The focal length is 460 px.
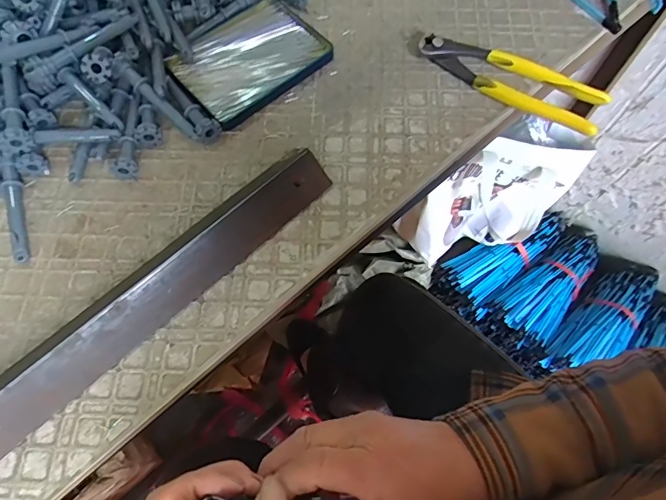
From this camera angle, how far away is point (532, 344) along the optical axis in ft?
2.890

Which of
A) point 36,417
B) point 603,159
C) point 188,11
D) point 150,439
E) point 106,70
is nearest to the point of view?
point 36,417

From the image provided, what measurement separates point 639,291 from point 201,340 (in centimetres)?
88.2

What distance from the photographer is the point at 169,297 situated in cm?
32.6

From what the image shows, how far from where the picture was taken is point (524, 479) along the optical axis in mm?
267

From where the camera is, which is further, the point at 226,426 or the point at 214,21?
the point at 226,426

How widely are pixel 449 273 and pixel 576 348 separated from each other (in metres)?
0.266

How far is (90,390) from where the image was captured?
31.3 cm

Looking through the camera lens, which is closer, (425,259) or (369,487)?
(369,487)

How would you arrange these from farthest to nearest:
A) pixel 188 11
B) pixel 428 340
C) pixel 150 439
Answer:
pixel 150 439, pixel 428 340, pixel 188 11

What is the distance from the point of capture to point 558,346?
0.861 metres

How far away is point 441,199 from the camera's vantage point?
79.6cm

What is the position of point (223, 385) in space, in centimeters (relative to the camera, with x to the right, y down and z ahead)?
(-24.1, 29.8, 101.8)

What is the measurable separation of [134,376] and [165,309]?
49mm

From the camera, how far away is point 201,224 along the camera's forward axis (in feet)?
1.167

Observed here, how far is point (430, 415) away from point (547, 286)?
51.7 centimetres

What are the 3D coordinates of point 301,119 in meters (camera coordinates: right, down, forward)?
(-0.027, -0.112, 0.399)

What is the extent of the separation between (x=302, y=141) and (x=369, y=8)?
163 millimetres

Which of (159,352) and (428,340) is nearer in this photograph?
(159,352)

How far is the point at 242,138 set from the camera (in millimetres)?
391

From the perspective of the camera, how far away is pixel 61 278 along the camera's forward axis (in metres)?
0.345

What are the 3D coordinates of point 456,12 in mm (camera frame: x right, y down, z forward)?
(118, -228, 443)

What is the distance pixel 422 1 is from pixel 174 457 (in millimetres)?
964
